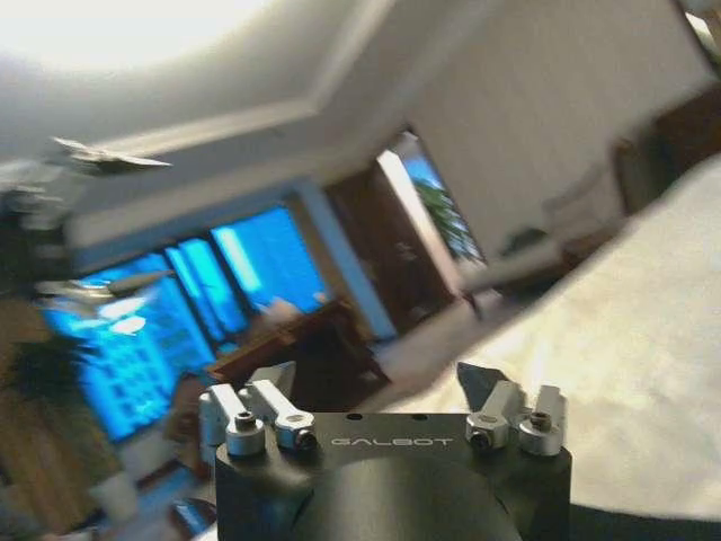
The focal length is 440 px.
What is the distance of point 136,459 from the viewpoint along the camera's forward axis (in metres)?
3.911

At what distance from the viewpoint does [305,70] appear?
3528mm

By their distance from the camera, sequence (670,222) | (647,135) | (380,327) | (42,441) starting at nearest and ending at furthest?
(670,222), (647,135), (42,441), (380,327)

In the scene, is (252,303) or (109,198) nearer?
(109,198)

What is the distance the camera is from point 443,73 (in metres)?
4.110

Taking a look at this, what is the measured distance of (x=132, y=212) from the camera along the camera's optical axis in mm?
3945

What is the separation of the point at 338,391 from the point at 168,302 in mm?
1992

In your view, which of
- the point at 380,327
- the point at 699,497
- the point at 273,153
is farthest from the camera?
the point at 380,327

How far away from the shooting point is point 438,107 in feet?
14.115

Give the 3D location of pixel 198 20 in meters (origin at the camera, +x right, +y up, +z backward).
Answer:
(-0.877, 1.421, -2.448)

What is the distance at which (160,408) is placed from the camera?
4.069m

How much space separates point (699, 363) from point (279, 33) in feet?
10.351

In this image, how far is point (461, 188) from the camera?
175.96 inches

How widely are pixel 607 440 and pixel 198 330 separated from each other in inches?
170.04

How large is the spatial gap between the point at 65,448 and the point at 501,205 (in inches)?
166.88

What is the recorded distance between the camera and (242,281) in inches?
180.40

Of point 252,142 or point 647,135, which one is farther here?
point 252,142

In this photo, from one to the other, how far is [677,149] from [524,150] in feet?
4.464

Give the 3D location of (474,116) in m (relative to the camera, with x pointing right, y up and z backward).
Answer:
(1.097, 1.447, -4.032)

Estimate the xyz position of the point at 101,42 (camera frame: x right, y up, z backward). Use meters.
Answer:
(-1.312, 1.202, -2.259)

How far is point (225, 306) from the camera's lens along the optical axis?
443.9 centimetres

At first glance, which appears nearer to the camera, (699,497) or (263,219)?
(699,497)

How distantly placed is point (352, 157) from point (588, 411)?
5.086 metres
